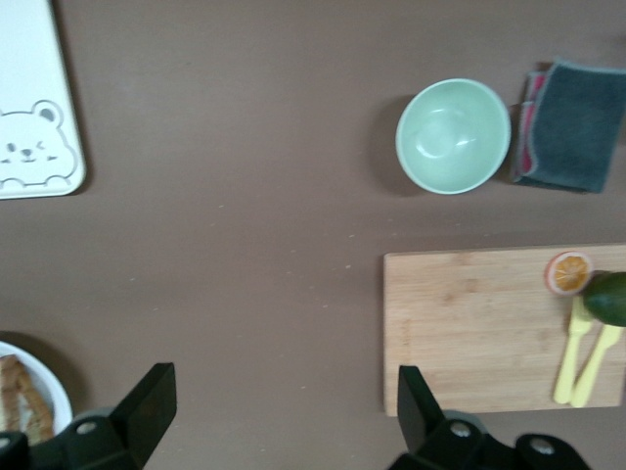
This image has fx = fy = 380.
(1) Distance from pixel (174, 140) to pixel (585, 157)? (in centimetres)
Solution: Around 48.3 centimetres.
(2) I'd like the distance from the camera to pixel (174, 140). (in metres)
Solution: Around 0.456 metres.
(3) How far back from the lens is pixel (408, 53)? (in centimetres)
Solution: Around 43.0 centimetres.
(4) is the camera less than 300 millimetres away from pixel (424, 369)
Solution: No.
